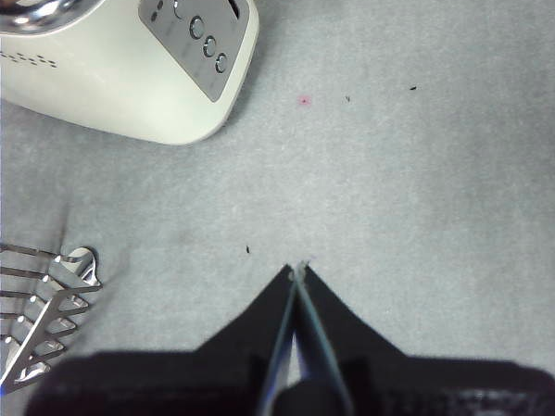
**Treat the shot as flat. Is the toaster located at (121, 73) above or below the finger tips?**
above

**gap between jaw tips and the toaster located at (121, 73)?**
168 millimeters

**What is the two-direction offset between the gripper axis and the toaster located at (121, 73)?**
left by 100 millimeters; up by 50 millimeters

